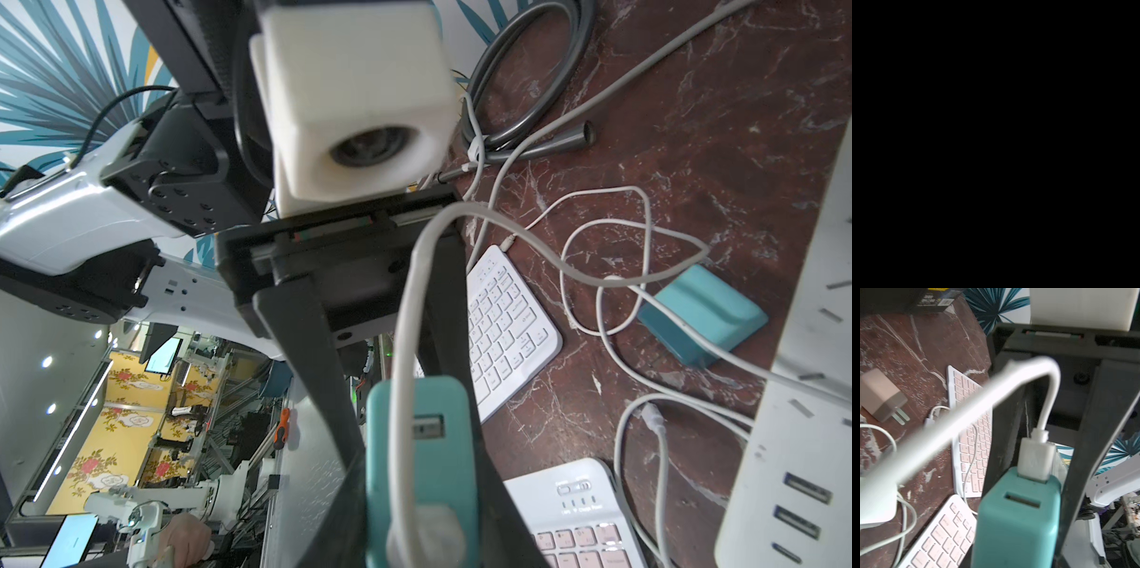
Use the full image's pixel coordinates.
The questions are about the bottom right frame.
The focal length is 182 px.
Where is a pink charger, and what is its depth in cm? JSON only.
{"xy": [878, 395], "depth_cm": 20.0}
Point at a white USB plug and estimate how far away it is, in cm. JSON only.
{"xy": [1034, 459], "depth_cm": 7.7}
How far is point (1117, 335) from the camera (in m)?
0.087
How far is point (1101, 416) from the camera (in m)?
0.075
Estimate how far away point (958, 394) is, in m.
0.363
